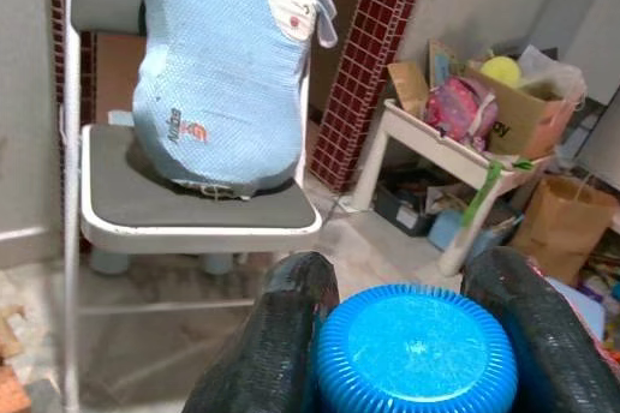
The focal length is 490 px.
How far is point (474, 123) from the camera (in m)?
1.51
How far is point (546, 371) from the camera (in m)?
0.06
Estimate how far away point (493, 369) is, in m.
0.07
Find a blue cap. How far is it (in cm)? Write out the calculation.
Location: (418, 378)
Opposite edges: (320, 390), (516, 390)
Span in the image = 516 - 320 = 196 px
Physical span ≈ 2.7 cm
Distance from the camera = focal length * physical span / span in the image = 490 * 2.7 / 196 = 6.8 cm
